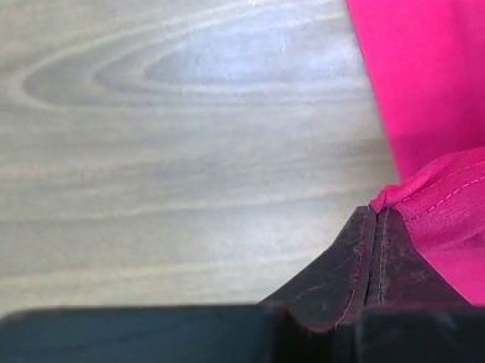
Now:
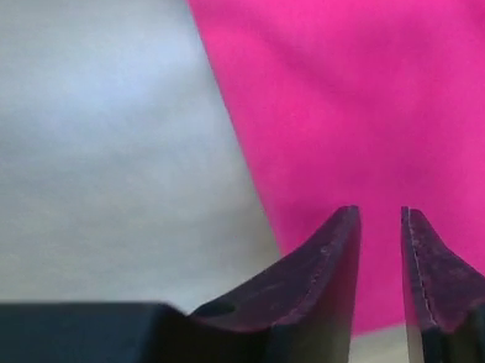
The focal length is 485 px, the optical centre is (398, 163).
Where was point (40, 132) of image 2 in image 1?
[224, 184]
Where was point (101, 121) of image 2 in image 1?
[267, 181]
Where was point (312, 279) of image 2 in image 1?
on the gripper
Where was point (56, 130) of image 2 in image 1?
[235, 184]
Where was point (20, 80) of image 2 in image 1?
[216, 146]
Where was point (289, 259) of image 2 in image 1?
on the gripper
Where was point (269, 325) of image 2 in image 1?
on the gripper
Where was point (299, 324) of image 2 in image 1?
on the gripper
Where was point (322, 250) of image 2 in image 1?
on the gripper
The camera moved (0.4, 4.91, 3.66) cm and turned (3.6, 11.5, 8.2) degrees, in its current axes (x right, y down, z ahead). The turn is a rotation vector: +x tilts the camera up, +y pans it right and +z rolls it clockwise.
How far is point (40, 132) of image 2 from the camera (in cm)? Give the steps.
Same point in image 1: (224, 184)
Lens distortion: too large to triangulate
Depth ≈ 16.8 cm
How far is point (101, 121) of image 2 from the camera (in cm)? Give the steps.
Same point in image 1: (267, 181)
Lens distortion: small
With the camera's turn undone = (267, 181) rotated by (-3.6, -11.5, -8.2) degrees = (161, 242)
Parallax in y = 242 - 121 = 121 px
Pixels from centre = 242 - 163 = 79 px
Depth = (focal length * move down - pixels from centre * move ahead) / parallax = (485 * 4.91 - 79 * 3.66) / 121 = (2381.35 - 289.14) / 121 = 2092.21 / 121 = 17.3 cm
